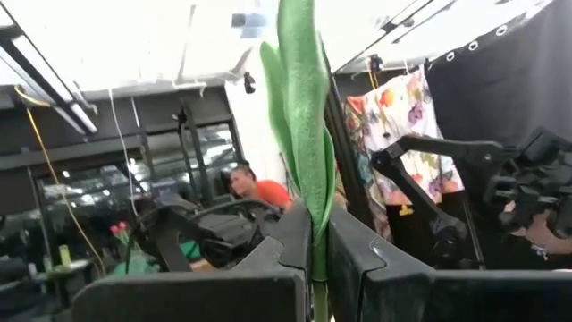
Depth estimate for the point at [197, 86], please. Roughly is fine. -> 4.8 metres
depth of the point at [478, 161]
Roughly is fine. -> 0.7 metres
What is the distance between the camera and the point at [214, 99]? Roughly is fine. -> 5.0 metres
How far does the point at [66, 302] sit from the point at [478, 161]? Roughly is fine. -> 4.5 metres
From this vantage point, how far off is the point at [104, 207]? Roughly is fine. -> 3.9 metres
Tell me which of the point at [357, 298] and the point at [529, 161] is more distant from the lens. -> The point at [529, 161]
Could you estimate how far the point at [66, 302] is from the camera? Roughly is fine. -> 3.4 metres
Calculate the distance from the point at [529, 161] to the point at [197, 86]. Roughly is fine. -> 4.8 metres
